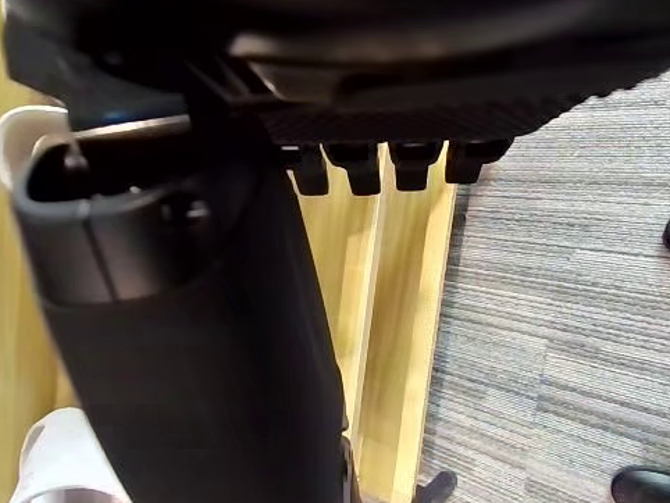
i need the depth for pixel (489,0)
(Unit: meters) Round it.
0.05
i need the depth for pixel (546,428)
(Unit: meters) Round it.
0.56
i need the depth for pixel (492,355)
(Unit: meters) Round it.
0.60
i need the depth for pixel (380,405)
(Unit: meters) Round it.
0.58
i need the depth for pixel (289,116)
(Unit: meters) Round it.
0.06
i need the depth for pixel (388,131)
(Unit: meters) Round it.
0.07
